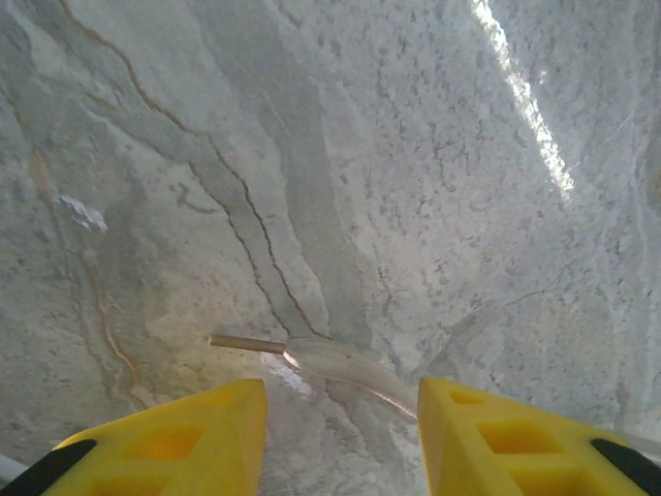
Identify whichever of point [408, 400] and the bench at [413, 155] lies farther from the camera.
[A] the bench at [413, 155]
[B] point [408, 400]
[B] point [408, 400]
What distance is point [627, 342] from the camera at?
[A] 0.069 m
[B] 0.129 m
[B] 0.129 m
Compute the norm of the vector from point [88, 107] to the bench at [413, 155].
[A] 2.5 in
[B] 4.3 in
[A] 2.5 in
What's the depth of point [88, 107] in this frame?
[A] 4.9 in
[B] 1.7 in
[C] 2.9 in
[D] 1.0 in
[C] 2.9 in
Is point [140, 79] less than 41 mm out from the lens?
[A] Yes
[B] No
[B] No
